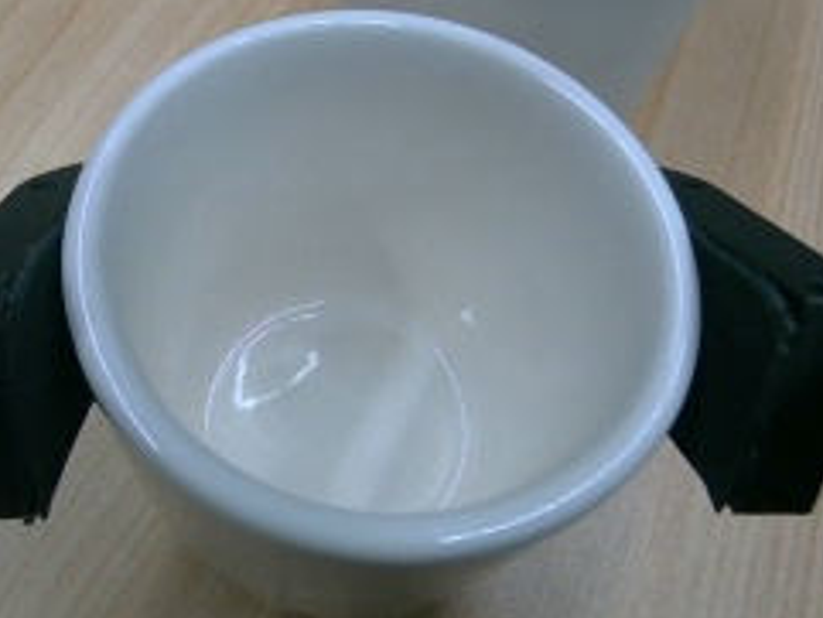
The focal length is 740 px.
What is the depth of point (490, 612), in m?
0.120
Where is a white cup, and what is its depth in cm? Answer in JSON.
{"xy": [384, 281], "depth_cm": 12.2}
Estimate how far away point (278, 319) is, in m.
0.126
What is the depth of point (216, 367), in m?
0.121
